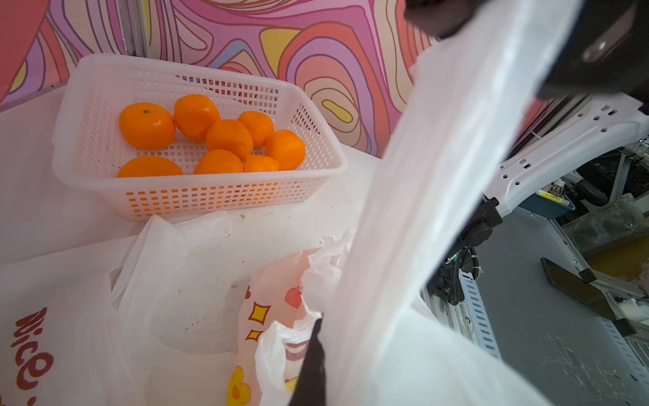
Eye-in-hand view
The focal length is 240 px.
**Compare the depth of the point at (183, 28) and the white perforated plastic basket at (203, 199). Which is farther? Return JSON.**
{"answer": "point at (183, 28)"}

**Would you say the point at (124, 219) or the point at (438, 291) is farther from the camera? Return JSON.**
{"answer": "point at (438, 291)"}

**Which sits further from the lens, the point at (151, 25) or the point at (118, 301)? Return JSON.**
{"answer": "point at (151, 25)"}

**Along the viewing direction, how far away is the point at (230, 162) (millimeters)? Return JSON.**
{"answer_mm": 349}

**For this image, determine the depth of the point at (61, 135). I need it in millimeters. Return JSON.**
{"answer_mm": 252}

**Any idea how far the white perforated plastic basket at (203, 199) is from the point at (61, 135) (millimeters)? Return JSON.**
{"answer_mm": 147}

